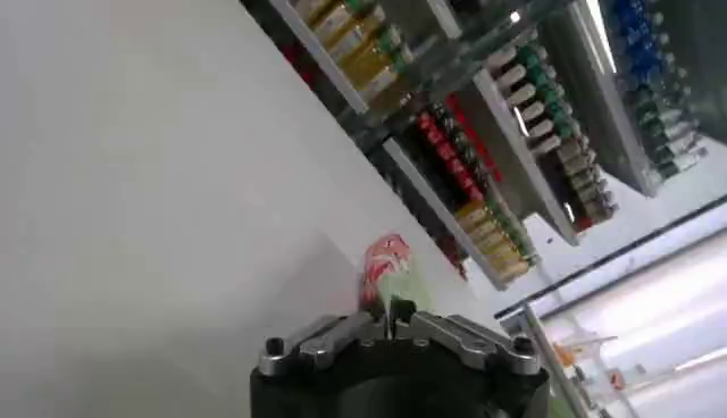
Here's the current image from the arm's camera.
Between the spot at x=172, y=210 and the spot at x=635, y=27, the lens is nearest to the spot at x=172, y=210.
The depth of the spot at x=359, y=30 is 110.0 centimeters.
In this image, the depth of the spot at x=687, y=339 is roughly 283.7 centimeters.
In camera coordinates, the spot at x=607, y=117 has a depth of 137.5 centimeters.
In the depth comparison of the spot at x=212, y=244 and the spot at x=452, y=306, the closer one is the spot at x=212, y=244.
